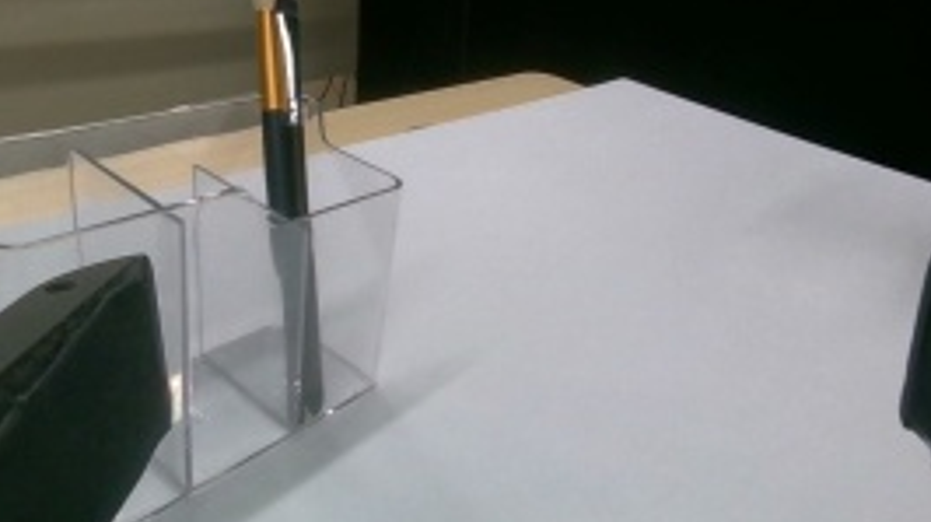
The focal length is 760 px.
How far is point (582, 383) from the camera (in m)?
0.313
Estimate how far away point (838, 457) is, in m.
0.295
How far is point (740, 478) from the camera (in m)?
0.276
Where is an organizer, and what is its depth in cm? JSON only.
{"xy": [43, 204], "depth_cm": 21.4}
